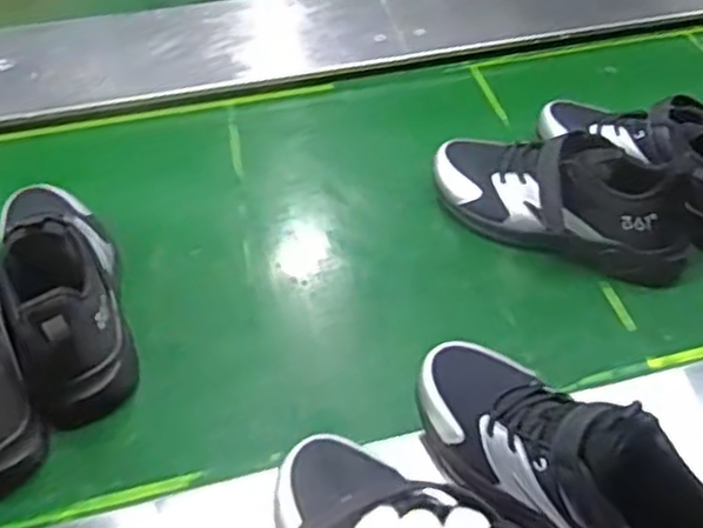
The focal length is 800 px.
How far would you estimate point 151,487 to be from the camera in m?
0.67

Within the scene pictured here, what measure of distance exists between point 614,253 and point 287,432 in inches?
13.61

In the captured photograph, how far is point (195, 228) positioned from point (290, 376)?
22.9cm

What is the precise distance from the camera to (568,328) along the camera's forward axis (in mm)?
743

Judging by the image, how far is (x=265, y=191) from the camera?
913 mm

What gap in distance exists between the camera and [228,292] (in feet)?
2.68

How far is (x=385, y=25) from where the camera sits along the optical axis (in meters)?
1.13

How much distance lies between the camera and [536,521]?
0.56 m

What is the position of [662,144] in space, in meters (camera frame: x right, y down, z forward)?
(0.317, -0.122, 0.789)

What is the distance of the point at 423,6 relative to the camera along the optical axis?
1.15m

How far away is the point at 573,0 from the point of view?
1216 millimetres

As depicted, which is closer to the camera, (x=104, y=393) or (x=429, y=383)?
(x=429, y=383)

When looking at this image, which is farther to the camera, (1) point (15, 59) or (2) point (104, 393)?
(1) point (15, 59)

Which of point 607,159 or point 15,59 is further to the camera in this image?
point 15,59

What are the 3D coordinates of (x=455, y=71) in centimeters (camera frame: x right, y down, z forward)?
(14.4, -26.8, 108.6)

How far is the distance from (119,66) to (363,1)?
36.4 cm

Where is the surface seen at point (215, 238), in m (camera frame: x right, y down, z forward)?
(-0.142, -0.030, 0.869)

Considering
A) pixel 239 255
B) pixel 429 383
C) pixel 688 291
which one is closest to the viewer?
pixel 429 383

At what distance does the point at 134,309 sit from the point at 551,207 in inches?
16.24

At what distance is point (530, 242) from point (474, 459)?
0.30 meters

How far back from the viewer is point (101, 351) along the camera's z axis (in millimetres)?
704

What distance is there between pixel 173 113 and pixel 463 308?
50.2 cm

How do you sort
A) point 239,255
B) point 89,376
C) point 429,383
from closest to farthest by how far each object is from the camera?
point 429,383, point 89,376, point 239,255
